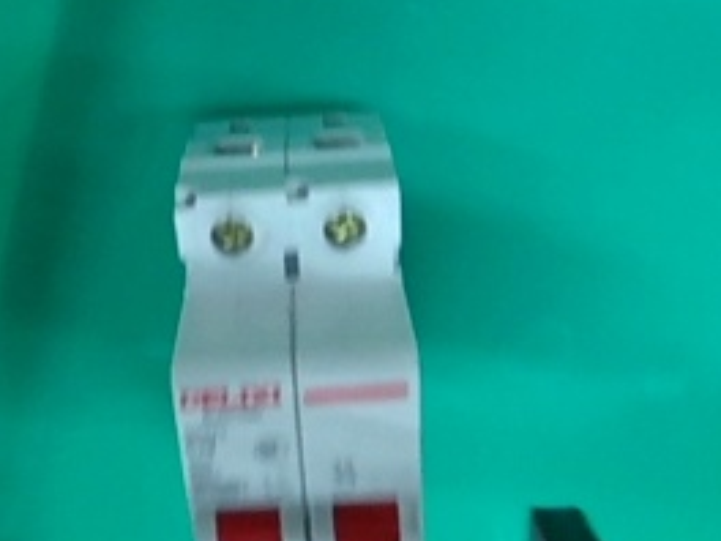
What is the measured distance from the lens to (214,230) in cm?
16.5

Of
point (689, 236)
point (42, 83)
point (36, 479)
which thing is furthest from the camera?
point (36, 479)

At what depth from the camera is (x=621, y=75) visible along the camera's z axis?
20.1 cm

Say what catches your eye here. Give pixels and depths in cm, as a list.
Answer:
- breaker [296, 364]: 15.4 cm

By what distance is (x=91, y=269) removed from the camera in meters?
0.215

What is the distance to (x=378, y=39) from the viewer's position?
0.196m

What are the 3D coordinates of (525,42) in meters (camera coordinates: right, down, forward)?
(0.031, -0.043, 0.198)

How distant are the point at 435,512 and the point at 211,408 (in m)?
0.105

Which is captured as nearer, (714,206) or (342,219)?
(342,219)

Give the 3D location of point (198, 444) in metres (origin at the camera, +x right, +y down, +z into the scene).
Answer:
(-0.024, 0.025, 0.157)

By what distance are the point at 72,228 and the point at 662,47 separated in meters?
0.120

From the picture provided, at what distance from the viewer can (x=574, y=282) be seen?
0.221m

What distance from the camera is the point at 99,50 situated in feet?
0.637

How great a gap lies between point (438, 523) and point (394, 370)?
0.104 metres

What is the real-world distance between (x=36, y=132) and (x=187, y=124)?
29 mm

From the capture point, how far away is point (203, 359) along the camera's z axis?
0.155 metres

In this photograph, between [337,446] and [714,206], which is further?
[714,206]

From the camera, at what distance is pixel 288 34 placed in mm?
195
